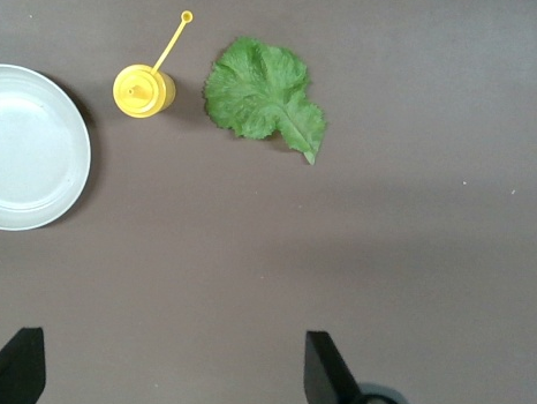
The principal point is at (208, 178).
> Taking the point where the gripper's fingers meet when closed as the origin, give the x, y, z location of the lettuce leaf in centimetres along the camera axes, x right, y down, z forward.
(6.9, -17.0, 35.9)
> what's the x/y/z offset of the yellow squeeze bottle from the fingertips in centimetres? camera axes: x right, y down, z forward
(-4.4, -13.6, 22.4)
